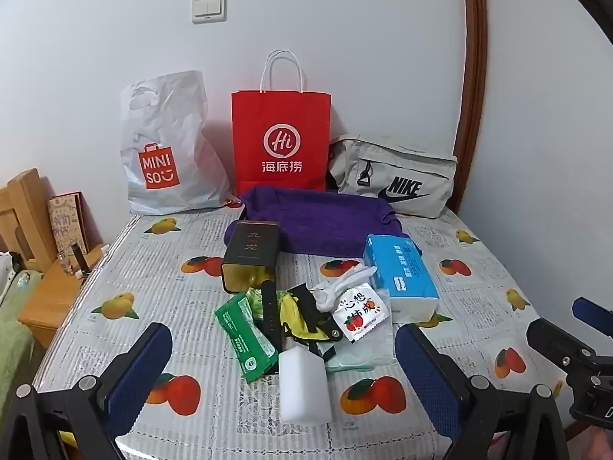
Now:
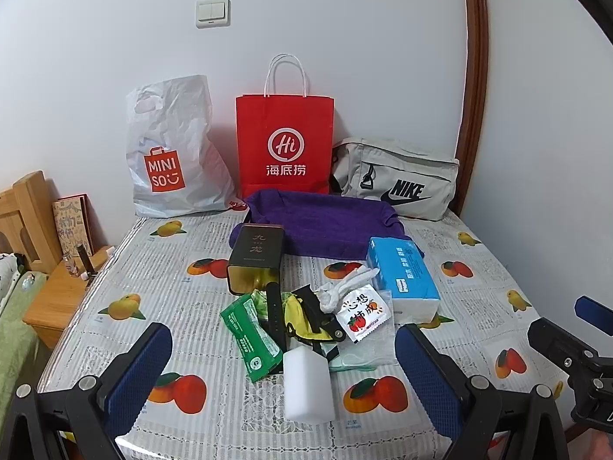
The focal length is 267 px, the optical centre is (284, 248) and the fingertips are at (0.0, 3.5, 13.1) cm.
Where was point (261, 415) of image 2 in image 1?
[256, 417]
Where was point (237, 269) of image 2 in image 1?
[231, 267]
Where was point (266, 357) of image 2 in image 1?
[261, 357]
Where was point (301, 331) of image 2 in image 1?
[296, 330]
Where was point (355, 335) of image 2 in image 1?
[352, 334]
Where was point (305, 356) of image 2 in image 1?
[301, 356]
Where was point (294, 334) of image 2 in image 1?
[290, 334]
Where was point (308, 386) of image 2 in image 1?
[304, 387]
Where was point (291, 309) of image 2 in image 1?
[287, 308]
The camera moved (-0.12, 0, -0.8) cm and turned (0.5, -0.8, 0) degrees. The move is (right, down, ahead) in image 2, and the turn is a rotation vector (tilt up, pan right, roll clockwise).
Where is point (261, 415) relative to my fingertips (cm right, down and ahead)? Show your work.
In image 1: (256, 417)
Lens distortion: too large to triangulate
Depth: about 25.6 cm
Right of the camera: about -2.6 cm
Down from the camera: about 18.6 cm
Offset = (right, down, depth) - fingertips = (-2.6, 18.6, 25.6) - (0.0, 3.5, 13.1) = (-2.6, 15.1, 12.5) cm
Between the fingers? no
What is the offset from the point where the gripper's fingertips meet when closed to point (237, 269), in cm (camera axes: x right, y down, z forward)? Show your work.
In image 1: (231, 267)
Lens distortion: small
Corrected for the turn = (231, 267) rotated by (-0.5, 0.8, 0) degrees = (235, 269)
Disparity in x = 235 - 237 = -2 px, too small to triangulate
Depth: about 38.7 cm
Right of the camera: about -7.0 cm
Down from the camera: about 3.1 cm
Offset = (right, down, depth) - fingertips = (-7.0, 3.1, 38.7) - (0.0, 3.5, 13.1) = (-7.0, -0.4, 25.6) cm
Between the fingers? no
